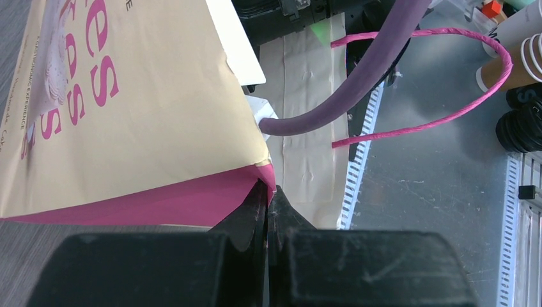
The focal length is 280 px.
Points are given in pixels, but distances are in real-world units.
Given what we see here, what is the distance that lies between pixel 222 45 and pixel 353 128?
373 mm

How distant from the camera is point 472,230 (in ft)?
1.655

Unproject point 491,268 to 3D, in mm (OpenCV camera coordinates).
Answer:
(409, 209, 505)

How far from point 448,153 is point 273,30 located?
0.481 m

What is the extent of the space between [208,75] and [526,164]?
763mm

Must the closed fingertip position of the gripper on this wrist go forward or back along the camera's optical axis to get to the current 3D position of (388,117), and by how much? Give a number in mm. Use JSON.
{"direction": "forward", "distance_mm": 335}

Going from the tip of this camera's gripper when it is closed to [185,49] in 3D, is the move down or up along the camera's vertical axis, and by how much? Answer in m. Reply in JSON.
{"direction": "up", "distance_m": 0.061}

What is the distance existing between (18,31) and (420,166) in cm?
60.4

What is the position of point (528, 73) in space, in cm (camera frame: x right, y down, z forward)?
(47.6, -15.1, 50.4)

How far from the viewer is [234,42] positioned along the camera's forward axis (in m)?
0.112

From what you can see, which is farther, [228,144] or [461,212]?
[461,212]

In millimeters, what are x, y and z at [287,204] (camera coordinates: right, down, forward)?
(6, 19, 108)

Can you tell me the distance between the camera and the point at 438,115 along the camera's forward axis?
1.736 feet

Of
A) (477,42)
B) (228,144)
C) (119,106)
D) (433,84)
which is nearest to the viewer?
(228,144)

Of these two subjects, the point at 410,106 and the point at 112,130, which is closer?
the point at 112,130

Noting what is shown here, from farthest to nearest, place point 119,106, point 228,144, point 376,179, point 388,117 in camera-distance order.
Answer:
point 388,117
point 376,179
point 119,106
point 228,144

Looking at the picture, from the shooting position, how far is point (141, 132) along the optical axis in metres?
0.122

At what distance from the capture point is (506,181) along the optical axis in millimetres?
563

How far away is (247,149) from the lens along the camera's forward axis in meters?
0.101

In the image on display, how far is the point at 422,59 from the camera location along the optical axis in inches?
21.45

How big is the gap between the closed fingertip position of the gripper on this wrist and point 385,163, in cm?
36.7

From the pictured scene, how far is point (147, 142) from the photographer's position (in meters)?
0.120

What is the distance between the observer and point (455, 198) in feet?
1.650

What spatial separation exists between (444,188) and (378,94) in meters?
0.209

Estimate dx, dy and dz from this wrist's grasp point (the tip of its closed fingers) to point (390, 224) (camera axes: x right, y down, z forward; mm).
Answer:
(195, 93, 292)

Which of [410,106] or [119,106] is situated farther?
[410,106]

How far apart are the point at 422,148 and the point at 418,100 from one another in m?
0.094
